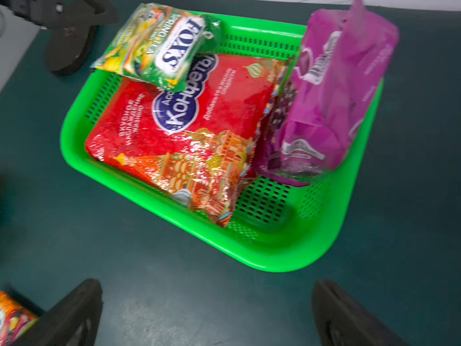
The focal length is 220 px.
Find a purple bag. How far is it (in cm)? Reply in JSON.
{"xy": [349, 39], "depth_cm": 18.0}
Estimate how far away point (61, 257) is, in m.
0.374
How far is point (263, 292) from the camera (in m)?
0.281
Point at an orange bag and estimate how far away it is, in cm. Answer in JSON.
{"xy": [5, 320], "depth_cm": 33.2}
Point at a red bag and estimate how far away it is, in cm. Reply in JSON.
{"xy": [179, 139], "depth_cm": 28.5}
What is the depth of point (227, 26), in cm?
33.1
